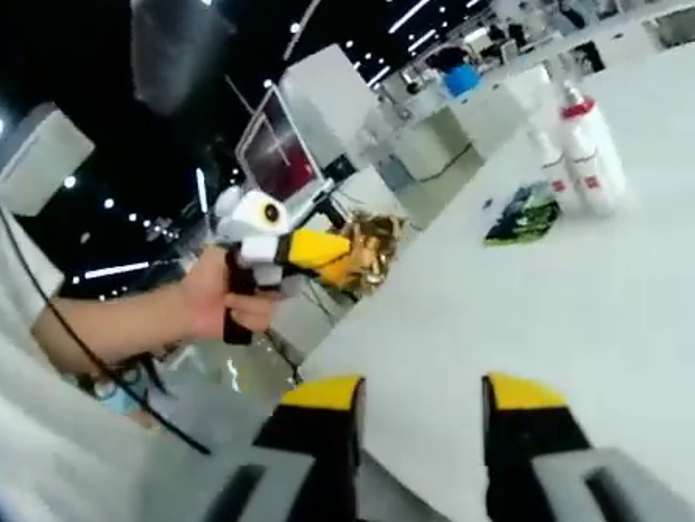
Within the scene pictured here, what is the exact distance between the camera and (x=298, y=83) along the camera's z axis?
13.406 feet

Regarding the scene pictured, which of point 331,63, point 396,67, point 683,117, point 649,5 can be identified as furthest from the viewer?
point 396,67

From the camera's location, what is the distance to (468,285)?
1.263 ft

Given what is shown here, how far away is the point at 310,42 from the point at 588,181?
16.471ft

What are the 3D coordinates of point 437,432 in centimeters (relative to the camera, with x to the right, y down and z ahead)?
(7.0, 15.1, 24.8)

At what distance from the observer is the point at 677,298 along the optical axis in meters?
0.153

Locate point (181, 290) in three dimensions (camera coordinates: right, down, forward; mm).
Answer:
(-178, 34, 314)

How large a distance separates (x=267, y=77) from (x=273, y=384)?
13.882 feet

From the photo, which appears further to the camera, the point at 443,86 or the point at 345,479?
the point at 443,86

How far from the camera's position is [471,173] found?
2954 millimetres

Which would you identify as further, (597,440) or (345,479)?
(597,440)

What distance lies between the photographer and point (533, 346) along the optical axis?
243 mm

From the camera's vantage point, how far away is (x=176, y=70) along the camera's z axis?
1.959 ft

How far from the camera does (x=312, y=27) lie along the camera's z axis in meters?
3.697

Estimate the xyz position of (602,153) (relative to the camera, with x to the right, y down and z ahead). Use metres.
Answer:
(0.264, -0.112, 0.252)

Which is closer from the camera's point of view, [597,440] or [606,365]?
[597,440]

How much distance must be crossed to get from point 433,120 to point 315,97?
5.794ft

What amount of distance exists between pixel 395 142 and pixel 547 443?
394.8 cm

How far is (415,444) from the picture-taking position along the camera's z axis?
0.253m

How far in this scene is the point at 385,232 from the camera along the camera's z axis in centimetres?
23.4

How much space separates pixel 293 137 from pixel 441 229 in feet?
1.156

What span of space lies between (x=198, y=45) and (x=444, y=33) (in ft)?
18.184

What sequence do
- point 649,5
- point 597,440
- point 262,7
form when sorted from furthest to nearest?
point 262,7 → point 649,5 → point 597,440
